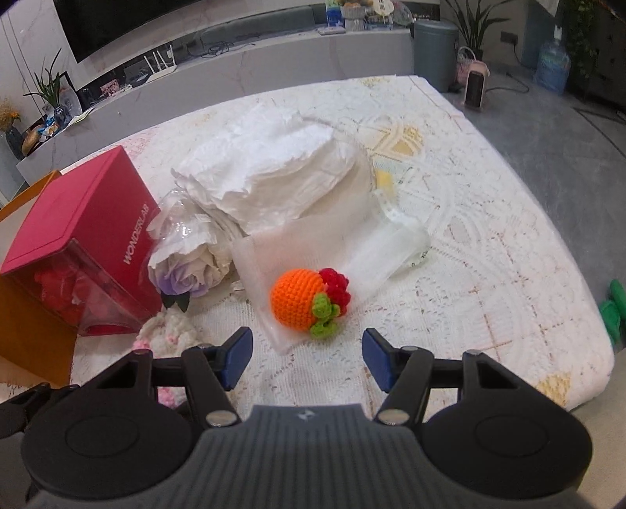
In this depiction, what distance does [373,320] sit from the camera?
7.86 inches

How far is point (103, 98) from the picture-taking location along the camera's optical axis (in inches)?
54.48

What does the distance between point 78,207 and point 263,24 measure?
1738 mm

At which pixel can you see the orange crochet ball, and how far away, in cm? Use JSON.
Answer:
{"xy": [303, 300], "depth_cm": 17.9}

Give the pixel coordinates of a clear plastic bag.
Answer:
(297,251)

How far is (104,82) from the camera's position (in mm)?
1317

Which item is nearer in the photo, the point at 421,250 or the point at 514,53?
the point at 421,250

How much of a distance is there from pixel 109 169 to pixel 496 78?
2162 millimetres

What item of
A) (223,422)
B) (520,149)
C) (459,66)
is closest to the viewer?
(223,422)

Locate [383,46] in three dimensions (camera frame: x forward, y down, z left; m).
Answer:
(1.200, -1.140, -0.393)

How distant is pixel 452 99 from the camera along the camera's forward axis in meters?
1.161

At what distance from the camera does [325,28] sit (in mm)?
1238

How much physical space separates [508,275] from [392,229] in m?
0.108

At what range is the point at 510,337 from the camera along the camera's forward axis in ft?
0.573

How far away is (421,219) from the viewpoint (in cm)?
24.6

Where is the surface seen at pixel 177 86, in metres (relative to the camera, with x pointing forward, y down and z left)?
(1.292, -0.976, 0.731)

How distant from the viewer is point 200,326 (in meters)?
0.211

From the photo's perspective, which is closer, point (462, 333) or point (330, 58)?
point (462, 333)

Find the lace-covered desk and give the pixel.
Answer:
[489, 274]

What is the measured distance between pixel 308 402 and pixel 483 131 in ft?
4.138
